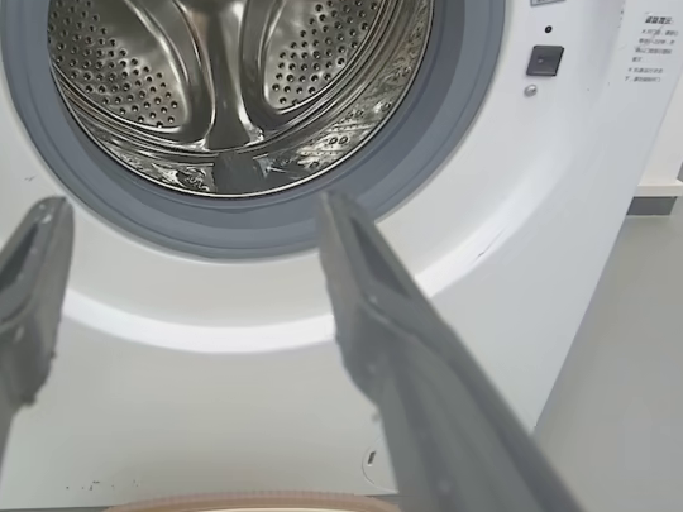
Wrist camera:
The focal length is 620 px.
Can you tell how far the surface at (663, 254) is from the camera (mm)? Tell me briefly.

The camera is 1270 mm from the surface at (663, 254).

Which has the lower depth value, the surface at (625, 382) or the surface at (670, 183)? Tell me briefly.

The nearer one is the surface at (625, 382).

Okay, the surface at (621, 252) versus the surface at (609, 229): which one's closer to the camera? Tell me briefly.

The surface at (609, 229) sits closer.

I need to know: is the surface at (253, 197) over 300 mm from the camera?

Yep.

